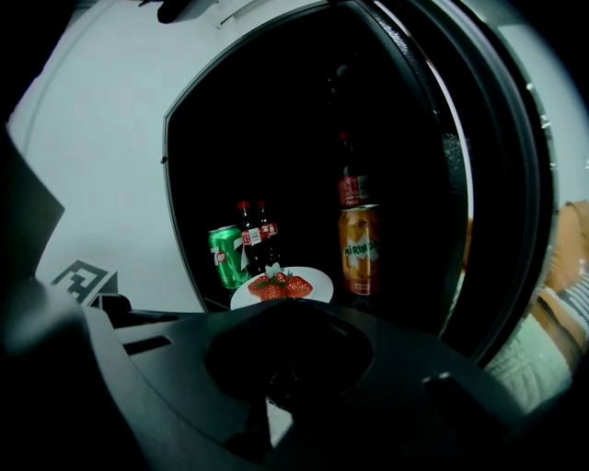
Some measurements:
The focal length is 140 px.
<question>Tell me how far into the scene point (367, 241) sits, measured from the camera.
[A] 71mm [B] 35mm [C] 292mm [D] 144mm</question>
<answer>[D]</answer>
<question>What's the z-distance of point (242, 293) from the camera?
[A] 442mm [B] 208mm [C] 303mm</question>
<answer>[B]</answer>
<question>What's the distance from my viewpoint to point (212, 241)?
[A] 370mm [B] 222mm</question>
<answer>[B]</answer>
